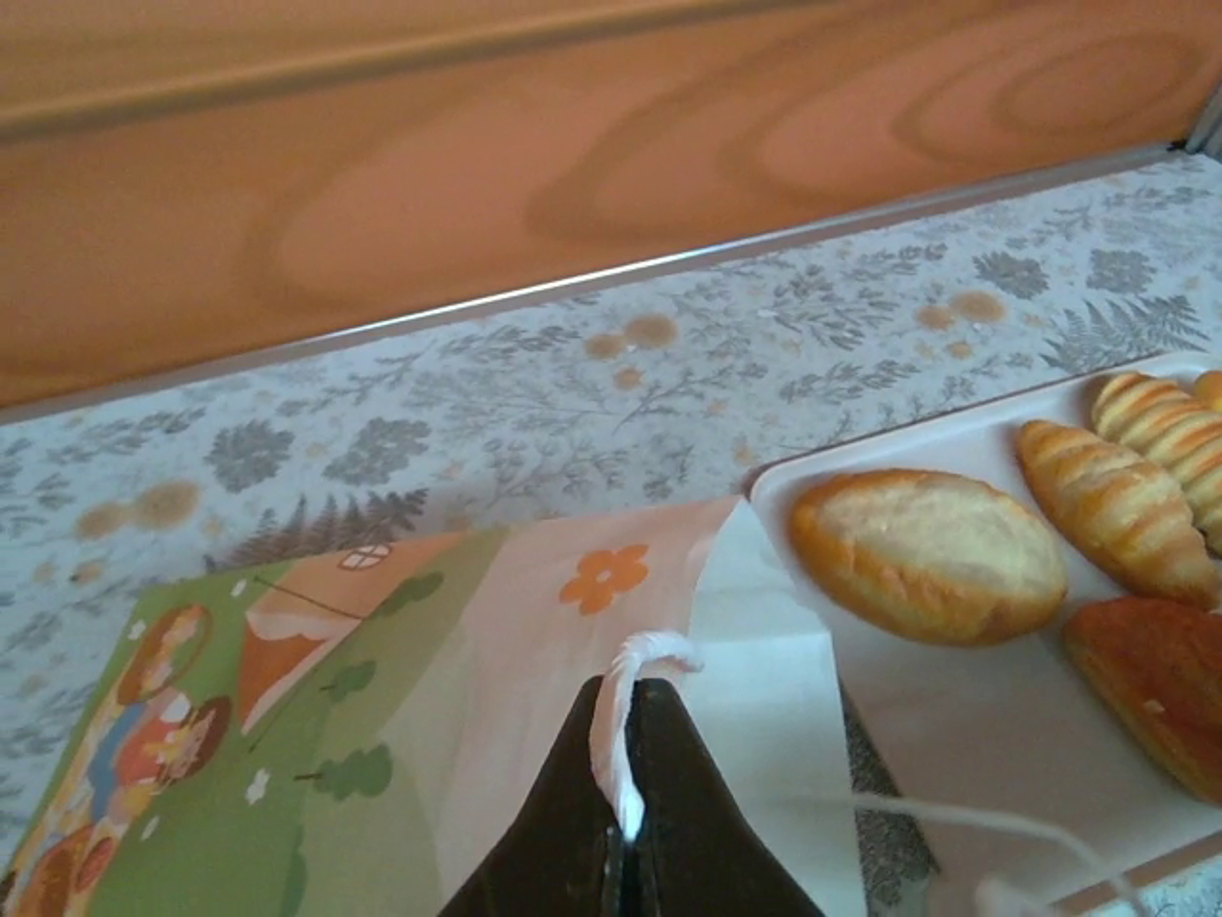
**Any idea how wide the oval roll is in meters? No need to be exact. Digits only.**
0.09

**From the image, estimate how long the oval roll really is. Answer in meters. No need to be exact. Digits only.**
0.14

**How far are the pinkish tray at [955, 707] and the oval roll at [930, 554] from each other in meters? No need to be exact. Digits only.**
0.08

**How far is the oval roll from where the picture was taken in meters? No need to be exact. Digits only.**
0.38

